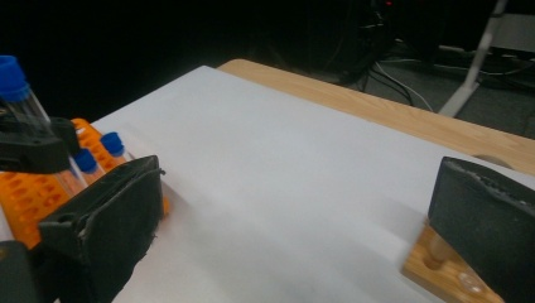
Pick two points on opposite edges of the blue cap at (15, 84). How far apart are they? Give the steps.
Real span ≈ 2.3 cm
Endpoints: (15, 58), (15, 101)
Span in the image = 101 - 58 = 43 px
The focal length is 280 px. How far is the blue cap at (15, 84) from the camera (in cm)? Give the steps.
Distance = focal length × real span / span in the image = 280 × 2.3 / 43 = 15.0 cm
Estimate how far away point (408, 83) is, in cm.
165.2
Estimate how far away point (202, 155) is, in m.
0.389
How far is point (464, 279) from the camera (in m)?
0.208
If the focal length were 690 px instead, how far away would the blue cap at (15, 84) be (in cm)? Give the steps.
Distance = focal length × real span / span in the image = 690 × 2.3 / 43 = 36.9 cm
